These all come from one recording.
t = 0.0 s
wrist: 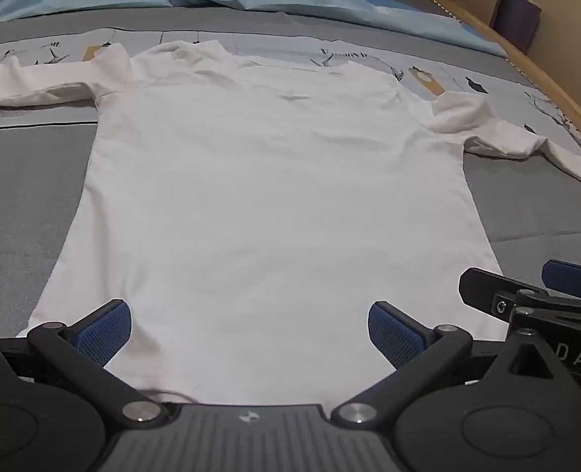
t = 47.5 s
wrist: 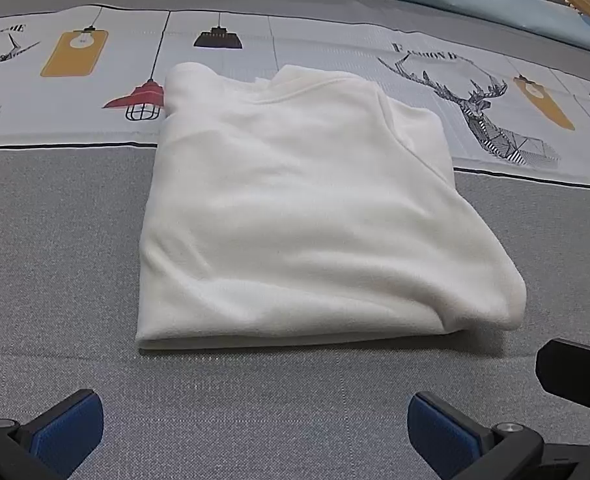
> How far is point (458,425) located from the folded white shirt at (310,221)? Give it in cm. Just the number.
21
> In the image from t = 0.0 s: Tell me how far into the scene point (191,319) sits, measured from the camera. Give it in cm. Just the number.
27
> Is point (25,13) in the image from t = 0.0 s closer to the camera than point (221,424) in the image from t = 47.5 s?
Nope.
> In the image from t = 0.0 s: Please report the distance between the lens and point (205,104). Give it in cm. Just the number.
45
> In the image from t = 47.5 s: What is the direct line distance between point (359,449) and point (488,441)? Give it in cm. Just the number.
17
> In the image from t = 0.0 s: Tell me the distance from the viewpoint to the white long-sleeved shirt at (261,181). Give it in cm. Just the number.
38
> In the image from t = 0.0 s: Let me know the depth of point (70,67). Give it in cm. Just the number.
46
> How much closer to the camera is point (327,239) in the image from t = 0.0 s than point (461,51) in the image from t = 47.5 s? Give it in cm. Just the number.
32
